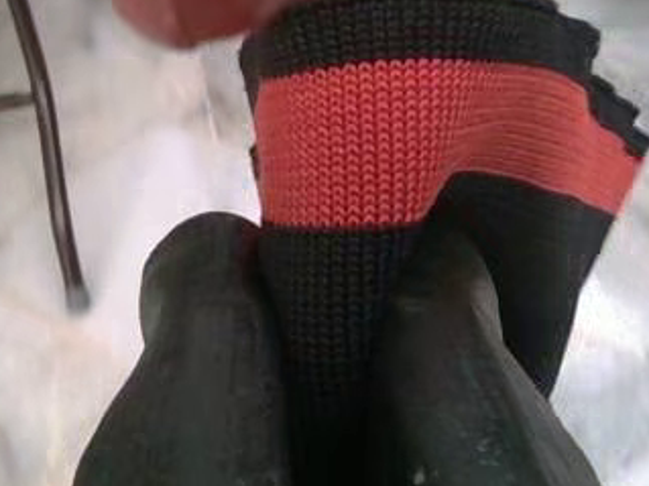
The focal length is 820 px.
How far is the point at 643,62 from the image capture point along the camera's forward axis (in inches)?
38.59

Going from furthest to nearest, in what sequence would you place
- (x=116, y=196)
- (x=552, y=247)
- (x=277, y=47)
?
(x=116, y=196) → (x=552, y=247) → (x=277, y=47)

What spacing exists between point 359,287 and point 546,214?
0.034 metres

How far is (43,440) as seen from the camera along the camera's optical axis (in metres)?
0.794

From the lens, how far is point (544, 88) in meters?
0.079

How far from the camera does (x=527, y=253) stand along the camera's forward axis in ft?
0.315

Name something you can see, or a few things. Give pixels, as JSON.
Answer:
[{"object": "red band", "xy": [436, 139]}]

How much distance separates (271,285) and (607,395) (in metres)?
0.776

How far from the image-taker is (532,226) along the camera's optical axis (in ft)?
0.309

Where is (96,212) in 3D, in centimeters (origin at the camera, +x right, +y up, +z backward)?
(-26.3, 3.6, -92.3)

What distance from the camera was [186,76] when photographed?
102.0 centimetres

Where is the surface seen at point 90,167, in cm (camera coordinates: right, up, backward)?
(-28.1, 9.1, -95.8)

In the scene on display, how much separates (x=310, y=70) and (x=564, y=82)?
0.094 feet

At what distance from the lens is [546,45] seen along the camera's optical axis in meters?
0.079

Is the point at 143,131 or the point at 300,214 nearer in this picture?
the point at 300,214

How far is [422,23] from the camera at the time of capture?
6.8 centimetres

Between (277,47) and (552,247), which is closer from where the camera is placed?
(277,47)
